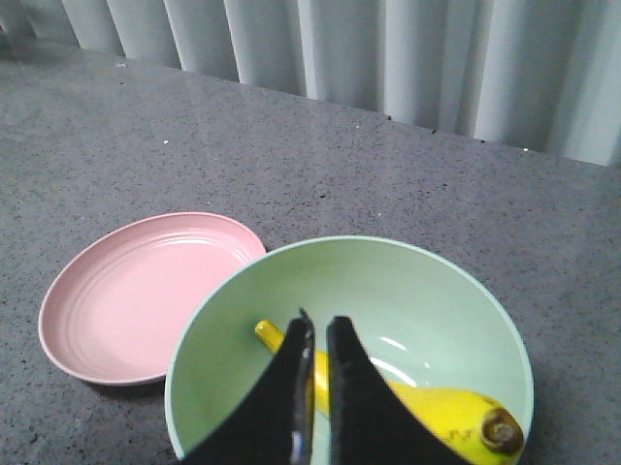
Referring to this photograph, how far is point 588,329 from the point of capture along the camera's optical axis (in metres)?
0.368

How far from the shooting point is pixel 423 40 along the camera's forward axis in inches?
22.76

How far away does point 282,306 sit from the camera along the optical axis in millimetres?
344

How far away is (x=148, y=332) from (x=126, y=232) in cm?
12.6

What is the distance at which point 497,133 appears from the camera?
1.932 ft

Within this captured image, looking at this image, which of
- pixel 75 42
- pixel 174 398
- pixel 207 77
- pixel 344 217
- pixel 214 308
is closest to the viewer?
pixel 174 398

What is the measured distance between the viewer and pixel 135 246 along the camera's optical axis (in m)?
0.483

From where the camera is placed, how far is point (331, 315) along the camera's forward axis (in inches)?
13.78

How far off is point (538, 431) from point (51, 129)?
0.751 metres

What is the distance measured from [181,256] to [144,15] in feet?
1.914

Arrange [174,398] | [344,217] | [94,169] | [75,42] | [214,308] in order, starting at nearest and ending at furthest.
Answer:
[174,398]
[214,308]
[344,217]
[94,169]
[75,42]

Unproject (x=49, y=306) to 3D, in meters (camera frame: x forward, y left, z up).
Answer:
(0.409, 0.226, -0.072)

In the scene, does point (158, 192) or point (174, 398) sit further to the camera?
point (158, 192)

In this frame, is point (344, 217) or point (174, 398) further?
point (344, 217)

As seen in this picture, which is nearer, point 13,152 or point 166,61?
point 13,152

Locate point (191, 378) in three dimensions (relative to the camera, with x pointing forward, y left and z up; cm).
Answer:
(28.1, 7.2, -9.2)

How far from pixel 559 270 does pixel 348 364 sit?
1.273ft

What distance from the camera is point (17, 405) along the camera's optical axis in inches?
14.39

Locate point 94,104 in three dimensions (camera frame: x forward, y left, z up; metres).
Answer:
(0.796, 0.365, 0.197)

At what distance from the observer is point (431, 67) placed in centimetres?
59.9

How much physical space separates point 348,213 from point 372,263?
0.178 meters

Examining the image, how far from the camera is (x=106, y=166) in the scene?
637mm

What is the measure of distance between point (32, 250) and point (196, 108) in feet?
1.099
